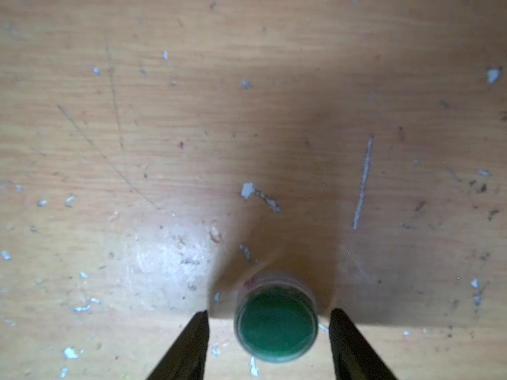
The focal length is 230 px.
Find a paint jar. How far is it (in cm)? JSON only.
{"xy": [275, 320], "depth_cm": 8.4}
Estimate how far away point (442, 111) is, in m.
0.076
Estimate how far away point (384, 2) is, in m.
0.069
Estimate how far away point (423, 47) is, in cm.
7.1
